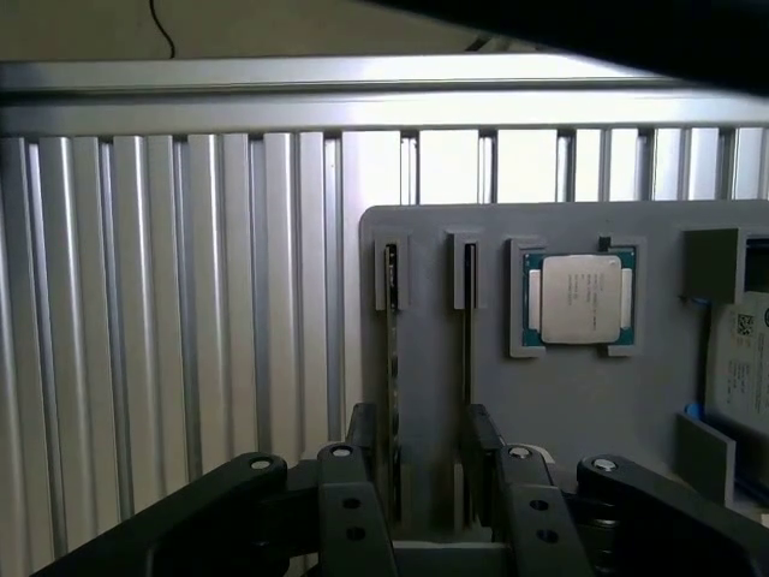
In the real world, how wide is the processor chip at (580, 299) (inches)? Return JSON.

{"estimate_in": 1.5}

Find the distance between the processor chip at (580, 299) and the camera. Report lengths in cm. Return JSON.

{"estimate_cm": 22.3}

